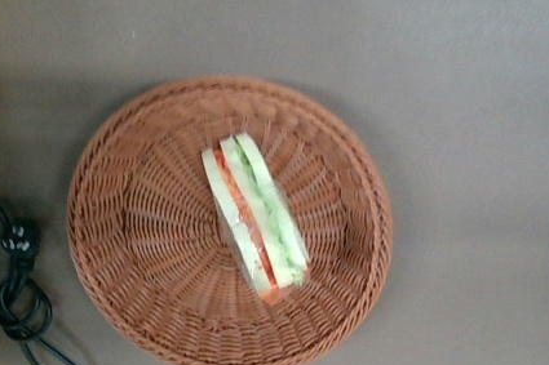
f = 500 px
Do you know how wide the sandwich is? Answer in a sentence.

In reality, the sandwich is 5.1 centimeters wide.

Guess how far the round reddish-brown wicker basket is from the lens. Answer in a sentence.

The estimated depth of the round reddish-brown wicker basket from the camera is 51.2 centimeters.

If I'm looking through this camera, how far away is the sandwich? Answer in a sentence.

The distance from the camera to the sandwich comes out to 38.4 centimeters.

